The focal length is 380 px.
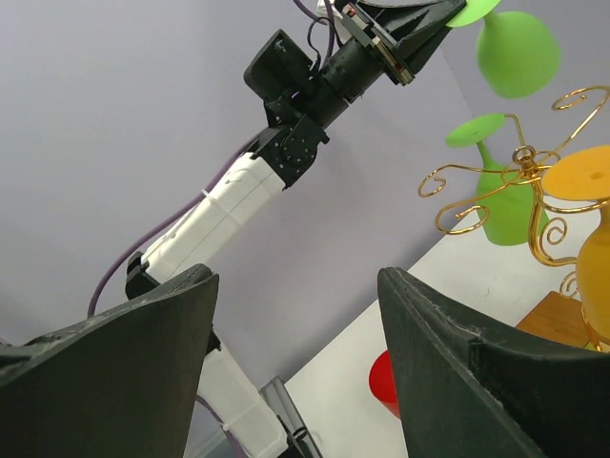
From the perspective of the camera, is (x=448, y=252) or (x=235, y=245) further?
(x=448, y=252)

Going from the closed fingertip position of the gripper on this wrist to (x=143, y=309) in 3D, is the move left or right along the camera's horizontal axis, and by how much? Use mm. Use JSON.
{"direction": "left", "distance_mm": 37}

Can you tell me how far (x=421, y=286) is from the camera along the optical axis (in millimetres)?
114

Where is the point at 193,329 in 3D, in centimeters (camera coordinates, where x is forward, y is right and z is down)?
(11.7, -3.4, 3.3)

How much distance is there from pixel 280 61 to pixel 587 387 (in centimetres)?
41.6

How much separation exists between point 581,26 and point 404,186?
1.351ft

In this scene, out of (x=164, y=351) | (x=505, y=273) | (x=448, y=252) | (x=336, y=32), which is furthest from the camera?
(x=448, y=252)

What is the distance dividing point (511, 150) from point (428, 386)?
92.1cm

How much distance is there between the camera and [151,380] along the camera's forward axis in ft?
0.283

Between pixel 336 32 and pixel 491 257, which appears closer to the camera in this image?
pixel 336 32

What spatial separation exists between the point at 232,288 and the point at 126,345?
712mm

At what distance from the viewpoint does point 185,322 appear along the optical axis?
0.110m

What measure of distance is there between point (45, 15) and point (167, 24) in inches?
6.86

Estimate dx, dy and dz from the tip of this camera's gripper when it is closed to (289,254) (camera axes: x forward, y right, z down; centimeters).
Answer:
(64.9, -2.6, 4.1)

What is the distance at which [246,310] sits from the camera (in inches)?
31.24

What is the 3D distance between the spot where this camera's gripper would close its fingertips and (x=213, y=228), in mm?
285

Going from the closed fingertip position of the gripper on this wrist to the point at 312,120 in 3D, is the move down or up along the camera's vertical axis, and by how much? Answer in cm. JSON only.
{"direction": "up", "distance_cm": 14.2}

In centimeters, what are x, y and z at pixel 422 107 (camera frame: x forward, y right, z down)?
(83.0, 26.8, -26.4)

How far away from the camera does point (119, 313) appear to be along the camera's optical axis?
8.9cm

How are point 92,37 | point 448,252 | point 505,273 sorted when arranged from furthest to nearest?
1. point 448,252
2. point 505,273
3. point 92,37

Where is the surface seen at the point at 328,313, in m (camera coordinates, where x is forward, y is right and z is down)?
(0.868, 0.060, 0.202)

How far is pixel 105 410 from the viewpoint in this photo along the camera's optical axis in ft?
0.220

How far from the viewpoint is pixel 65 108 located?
0.595m

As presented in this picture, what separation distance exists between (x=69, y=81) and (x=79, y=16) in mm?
99

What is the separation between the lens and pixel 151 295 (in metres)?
0.104

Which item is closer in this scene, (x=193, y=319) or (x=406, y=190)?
(x=193, y=319)

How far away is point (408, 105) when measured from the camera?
81.6cm
